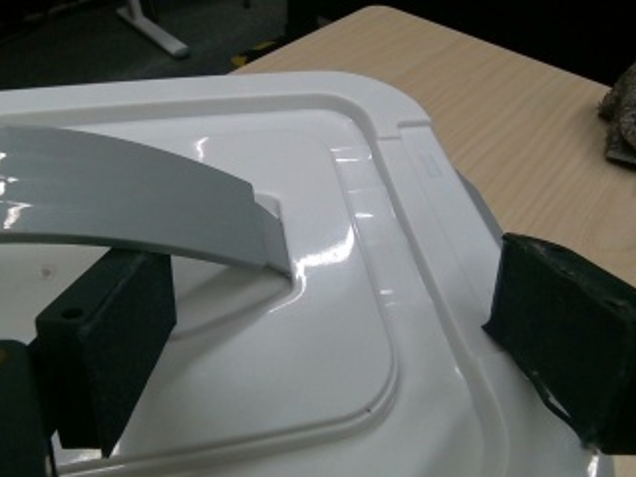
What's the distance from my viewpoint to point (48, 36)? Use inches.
70.2

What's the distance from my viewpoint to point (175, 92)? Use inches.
8.3

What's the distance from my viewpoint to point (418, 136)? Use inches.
7.9

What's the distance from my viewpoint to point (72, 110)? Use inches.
7.8

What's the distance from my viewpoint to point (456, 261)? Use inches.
5.7

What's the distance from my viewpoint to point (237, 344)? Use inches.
4.4

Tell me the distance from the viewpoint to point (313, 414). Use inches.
3.8

